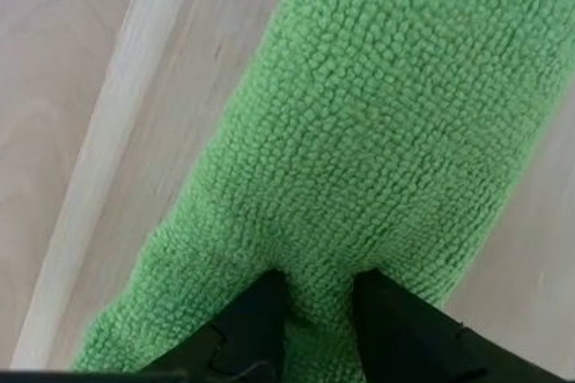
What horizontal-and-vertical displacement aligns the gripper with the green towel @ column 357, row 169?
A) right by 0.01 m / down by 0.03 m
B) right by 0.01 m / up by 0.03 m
B
